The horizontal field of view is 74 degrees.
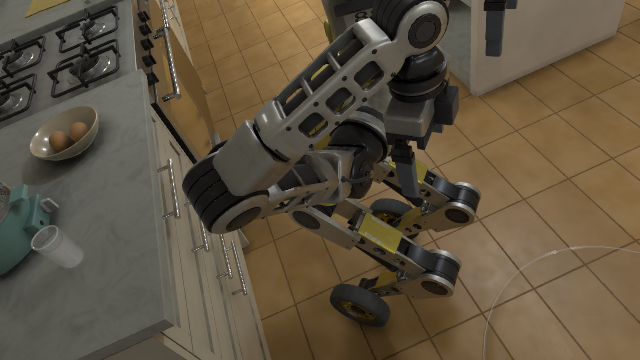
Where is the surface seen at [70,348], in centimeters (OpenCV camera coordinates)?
(-39.3, 26.6, 67.4)

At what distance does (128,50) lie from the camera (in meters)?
1.342

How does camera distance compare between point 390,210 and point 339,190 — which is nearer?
point 339,190

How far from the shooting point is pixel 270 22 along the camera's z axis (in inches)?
121.03

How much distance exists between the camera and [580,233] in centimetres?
152.4

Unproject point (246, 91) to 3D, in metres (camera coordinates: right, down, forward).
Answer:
(-0.447, -0.539, 2.603)

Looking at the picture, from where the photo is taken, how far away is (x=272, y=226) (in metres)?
1.894

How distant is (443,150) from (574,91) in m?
0.662

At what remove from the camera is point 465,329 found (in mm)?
1416

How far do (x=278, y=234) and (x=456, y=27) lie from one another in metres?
1.474

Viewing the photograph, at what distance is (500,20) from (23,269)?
3.010 feet

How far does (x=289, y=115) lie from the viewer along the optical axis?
44.1 cm

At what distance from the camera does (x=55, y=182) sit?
3.155 ft

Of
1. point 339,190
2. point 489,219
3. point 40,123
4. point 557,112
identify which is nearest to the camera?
point 339,190

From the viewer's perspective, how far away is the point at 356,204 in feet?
3.725

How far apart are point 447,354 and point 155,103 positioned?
3.999 feet

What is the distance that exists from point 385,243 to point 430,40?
753 millimetres

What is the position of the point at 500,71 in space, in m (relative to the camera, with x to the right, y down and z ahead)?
(0.851, -0.512, 2.017)

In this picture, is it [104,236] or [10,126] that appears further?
[10,126]

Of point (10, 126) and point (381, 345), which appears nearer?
point (10, 126)

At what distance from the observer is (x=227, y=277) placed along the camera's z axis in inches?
50.37

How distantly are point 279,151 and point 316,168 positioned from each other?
21.3 cm

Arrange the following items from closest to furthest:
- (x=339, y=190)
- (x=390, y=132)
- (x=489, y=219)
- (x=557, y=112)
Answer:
(x=390, y=132) < (x=339, y=190) < (x=489, y=219) < (x=557, y=112)
